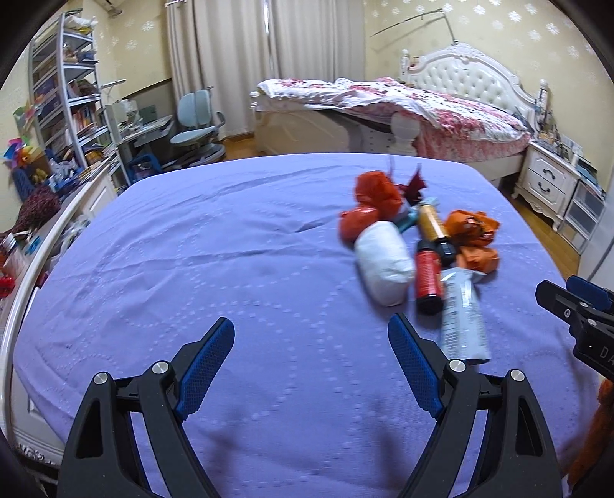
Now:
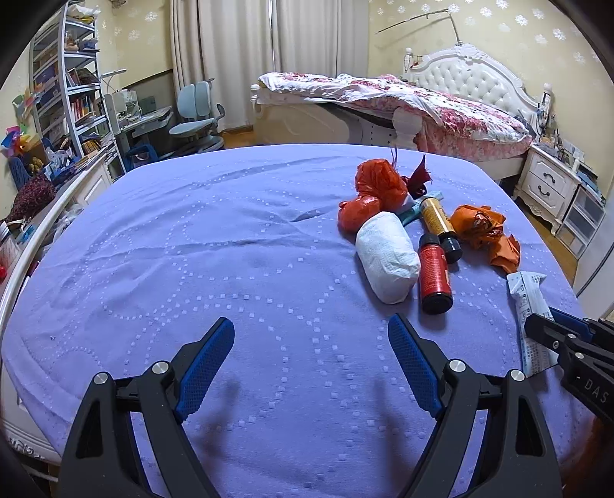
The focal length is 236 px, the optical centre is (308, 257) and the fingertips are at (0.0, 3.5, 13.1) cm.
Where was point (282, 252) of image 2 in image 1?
[287, 261]
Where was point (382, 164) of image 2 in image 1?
[378, 176]
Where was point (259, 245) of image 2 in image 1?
[266, 255]
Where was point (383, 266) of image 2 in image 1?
[379, 272]
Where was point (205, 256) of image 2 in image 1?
[216, 266]
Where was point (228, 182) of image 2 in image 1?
[233, 194]
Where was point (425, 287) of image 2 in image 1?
[420, 290]
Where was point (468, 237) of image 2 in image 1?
[462, 241]
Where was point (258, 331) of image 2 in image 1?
[267, 334]
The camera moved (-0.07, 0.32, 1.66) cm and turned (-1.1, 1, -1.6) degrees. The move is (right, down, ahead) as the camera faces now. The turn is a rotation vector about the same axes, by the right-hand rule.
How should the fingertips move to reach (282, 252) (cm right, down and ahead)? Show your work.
Match in image 1: (287, 261)
Lens distortion: small
Without the rotation = (287, 261) rotated by (1.1, -1, 1.6) degrees = (283, 256)
Parallax in y = 256 - 252 = 4 px, too small to triangulate
Estimated depth: about 20.0 cm
Right of the camera = (x - centre x) * depth / focal length = (282 - 308) * 20.0 / 236 = -2.2 cm
Down from the camera = (y - centre y) * depth / focal length = (252 - 257) * 20.0 / 236 = -0.4 cm
Offset = (right, down, depth) - fingertips = (-2.2, -0.4, 20.0) - (0.0, 3.5, 13.1) = (-2.2, -3.9, 6.9) cm
Between the fingers? no
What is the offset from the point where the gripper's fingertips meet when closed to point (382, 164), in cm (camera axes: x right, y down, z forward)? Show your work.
Match in image 1: (378, 176)
Lens distortion: small
Without the rotation = (378, 176) rotated by (1.1, -1, 1.6) degrees = (376, 173)
Parallax in y = 173 - 164 = 9 px, too small to triangulate
Estimated depth: about 19.0 cm
Right of the camera: about 6.5 cm
Down from the camera: about -8.3 cm
Offset = (right, down, depth) - fingertips = (6.5, -8.3, 19.0) - (0.0, 3.5, 13.1) = (6.5, -11.8, 5.9) cm
Between the fingers? no
